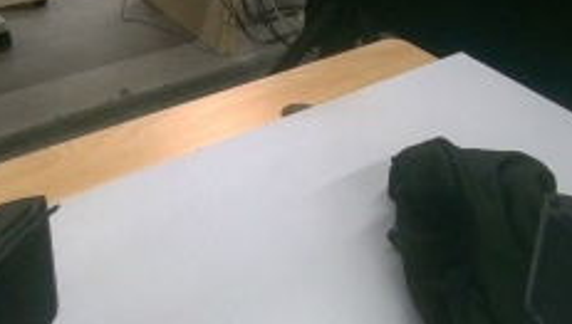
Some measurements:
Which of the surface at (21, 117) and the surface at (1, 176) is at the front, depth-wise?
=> It's the surface at (1, 176).
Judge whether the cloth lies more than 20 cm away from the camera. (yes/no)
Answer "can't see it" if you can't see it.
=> yes
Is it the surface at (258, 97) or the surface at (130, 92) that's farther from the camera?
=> I'd go with the surface at (130, 92).
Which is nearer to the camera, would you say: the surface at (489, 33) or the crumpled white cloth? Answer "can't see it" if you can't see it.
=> can't see it
